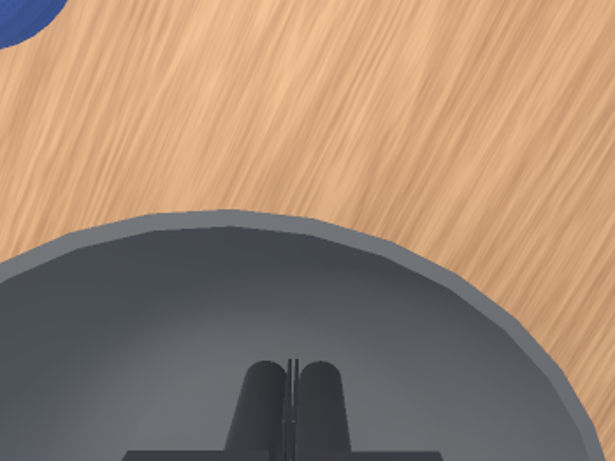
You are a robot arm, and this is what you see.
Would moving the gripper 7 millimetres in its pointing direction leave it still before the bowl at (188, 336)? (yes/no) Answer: Yes.
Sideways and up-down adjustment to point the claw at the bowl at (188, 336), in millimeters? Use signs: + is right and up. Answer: (-27, +9)
